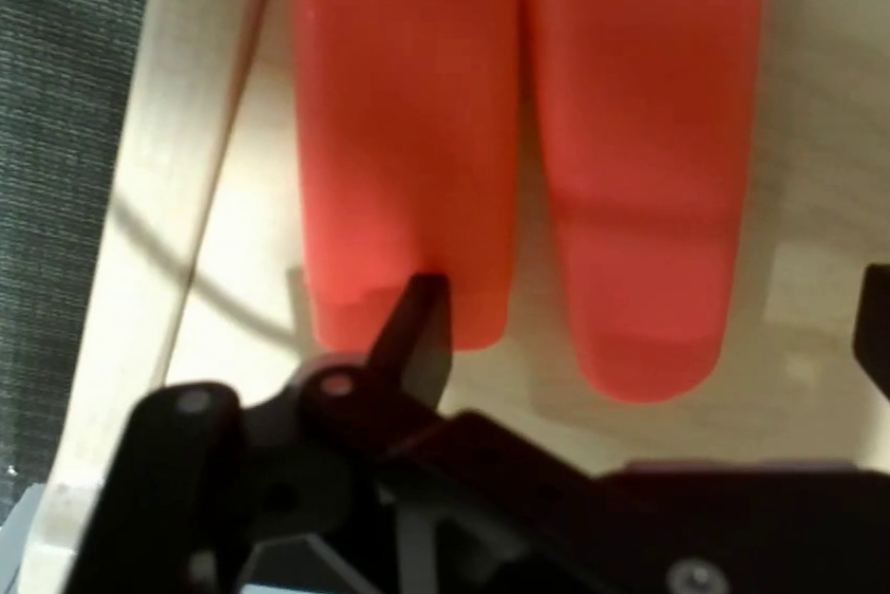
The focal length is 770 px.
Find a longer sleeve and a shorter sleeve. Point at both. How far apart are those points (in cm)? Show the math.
Longer sleeve: pixel (404, 78), depth ≈ 13.3 cm
Shorter sleeve: pixel (654, 142), depth ≈ 13.9 cm
Offset across the image ≈ 4.5 cm
Depth offset = 13.9 - 13.3 = 0.6 cm
Distance = √(offset across the image² + depth offset²) = √(4.5² + 0.6²) = 4.5 cm
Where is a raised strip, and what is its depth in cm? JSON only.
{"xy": [172, 132], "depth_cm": 15.3}
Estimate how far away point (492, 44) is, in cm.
13.3
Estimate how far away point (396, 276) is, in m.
0.149
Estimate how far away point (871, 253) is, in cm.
18.5
